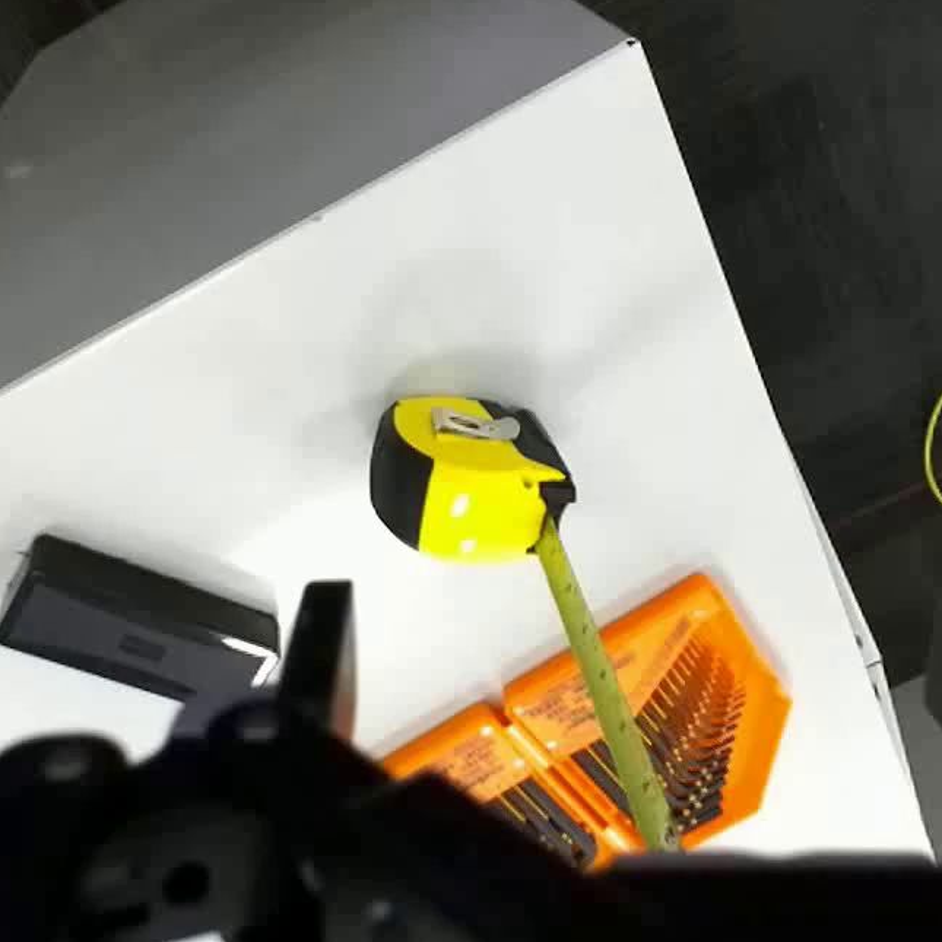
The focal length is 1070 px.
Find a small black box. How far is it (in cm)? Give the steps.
Pixel: (139, 619)
Edges: (12, 585), (262, 669)
Apparent size = sqrt((262 - 12)**2 + (669 - 585)**2) = 264 px
True size ~ 11.9 cm
Distance = focal length * true size / apparent size = 1070 * 11.9 / 264 = 48.2 cm
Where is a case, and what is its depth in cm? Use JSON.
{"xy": [723, 698], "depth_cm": 59.8}
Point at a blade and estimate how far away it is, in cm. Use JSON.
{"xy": [600, 671], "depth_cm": 35.5}
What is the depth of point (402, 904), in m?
0.086
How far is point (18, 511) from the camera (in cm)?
47.6
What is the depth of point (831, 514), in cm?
192.2
